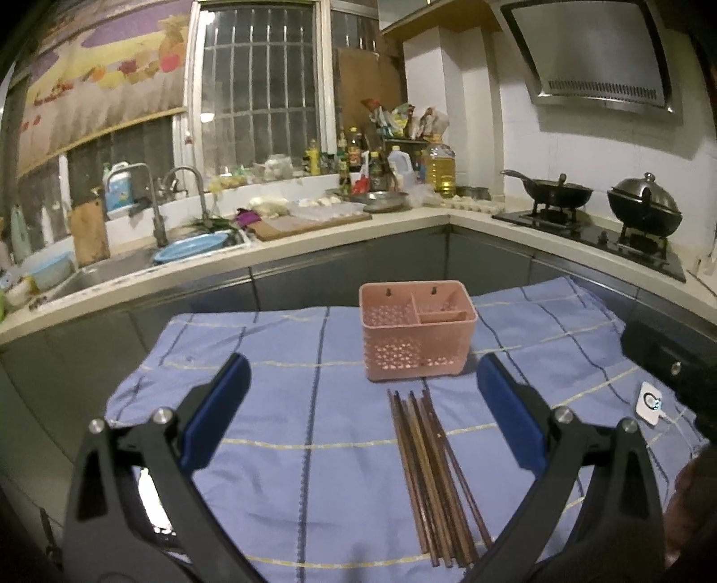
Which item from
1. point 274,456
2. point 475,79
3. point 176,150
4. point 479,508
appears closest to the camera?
point 479,508

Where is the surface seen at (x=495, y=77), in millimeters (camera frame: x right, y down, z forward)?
(694, -1077, 1024)

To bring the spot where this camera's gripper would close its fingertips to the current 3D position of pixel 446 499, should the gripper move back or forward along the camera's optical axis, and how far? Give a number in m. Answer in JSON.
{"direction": "forward", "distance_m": 0.089}

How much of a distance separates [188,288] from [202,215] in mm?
439

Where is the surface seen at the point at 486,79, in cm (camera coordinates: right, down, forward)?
(62.8, -104.2, 102.0)

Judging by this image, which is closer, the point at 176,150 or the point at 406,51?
the point at 176,150

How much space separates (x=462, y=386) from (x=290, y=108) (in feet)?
5.061

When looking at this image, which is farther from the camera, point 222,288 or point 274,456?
point 222,288

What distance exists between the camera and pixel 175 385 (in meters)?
0.359

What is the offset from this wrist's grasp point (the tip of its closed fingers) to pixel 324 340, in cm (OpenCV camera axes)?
(-7.1, 6.9, 36.2)

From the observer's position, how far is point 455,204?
1.116m

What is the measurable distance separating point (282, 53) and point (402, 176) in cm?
103.2

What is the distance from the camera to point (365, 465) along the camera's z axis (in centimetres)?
27.2

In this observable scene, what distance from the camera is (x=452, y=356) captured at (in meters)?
0.385

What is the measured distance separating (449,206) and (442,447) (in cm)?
102.4

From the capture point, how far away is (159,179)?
34.10 inches

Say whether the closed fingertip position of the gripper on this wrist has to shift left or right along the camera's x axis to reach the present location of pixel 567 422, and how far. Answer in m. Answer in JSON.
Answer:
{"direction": "right", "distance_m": 0.065}

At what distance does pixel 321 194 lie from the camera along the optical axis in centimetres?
126.7

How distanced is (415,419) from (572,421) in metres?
0.298

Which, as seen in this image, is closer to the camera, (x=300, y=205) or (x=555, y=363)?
(x=555, y=363)

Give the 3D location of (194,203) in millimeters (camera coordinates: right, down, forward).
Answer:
(-717, -341, 984)

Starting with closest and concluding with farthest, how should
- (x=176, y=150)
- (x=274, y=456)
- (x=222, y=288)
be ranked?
(x=274, y=456), (x=222, y=288), (x=176, y=150)

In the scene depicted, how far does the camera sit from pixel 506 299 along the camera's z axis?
60.2 centimetres

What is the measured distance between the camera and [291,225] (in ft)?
2.832

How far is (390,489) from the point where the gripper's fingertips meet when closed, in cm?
22.4

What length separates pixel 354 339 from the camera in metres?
0.496

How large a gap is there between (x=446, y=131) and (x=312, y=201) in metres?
0.792
